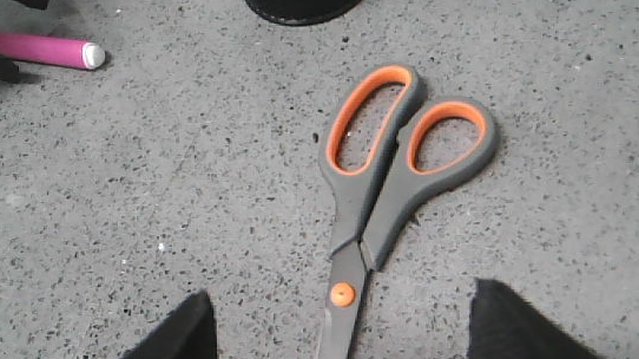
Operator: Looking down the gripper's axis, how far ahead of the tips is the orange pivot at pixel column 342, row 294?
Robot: 10.4 cm.
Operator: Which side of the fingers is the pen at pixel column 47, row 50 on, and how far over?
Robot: Left by 17.0 cm.
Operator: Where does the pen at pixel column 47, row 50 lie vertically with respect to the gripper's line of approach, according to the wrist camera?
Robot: Up by 1.9 cm.
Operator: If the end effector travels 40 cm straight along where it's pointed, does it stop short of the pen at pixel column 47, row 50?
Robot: No.
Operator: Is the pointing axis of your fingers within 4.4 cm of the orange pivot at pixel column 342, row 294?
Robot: No.
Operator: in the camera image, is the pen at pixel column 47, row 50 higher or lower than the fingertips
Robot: Higher.
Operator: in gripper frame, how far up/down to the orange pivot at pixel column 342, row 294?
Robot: Down by 5.8 cm.
